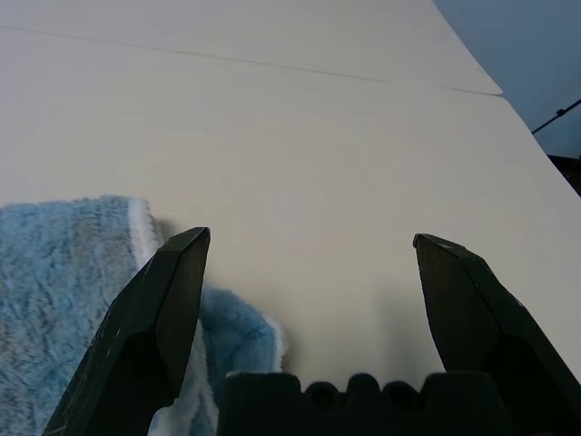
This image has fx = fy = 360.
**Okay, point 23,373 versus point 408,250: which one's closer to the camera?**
point 23,373

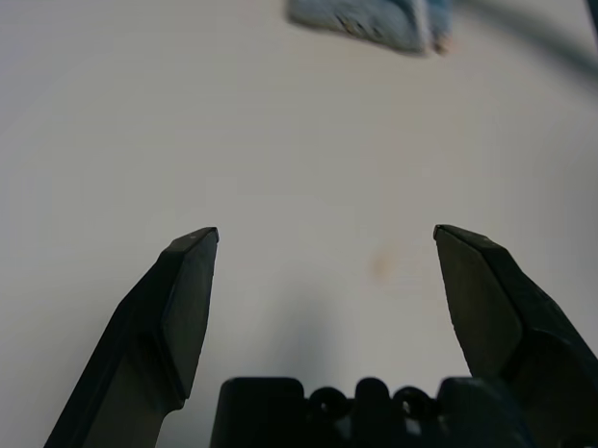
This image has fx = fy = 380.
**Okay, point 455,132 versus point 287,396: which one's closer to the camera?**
point 287,396

